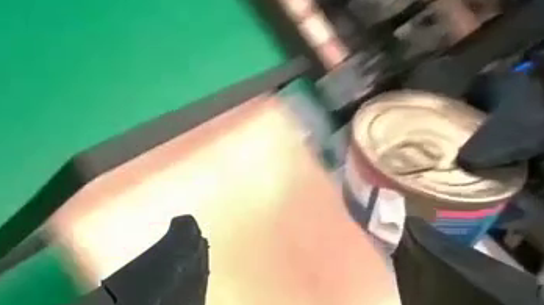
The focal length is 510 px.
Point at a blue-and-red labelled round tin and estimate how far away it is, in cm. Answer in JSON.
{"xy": [407, 182], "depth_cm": 23.8}
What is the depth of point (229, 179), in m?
0.290
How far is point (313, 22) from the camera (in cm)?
85.4
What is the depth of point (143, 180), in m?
0.247
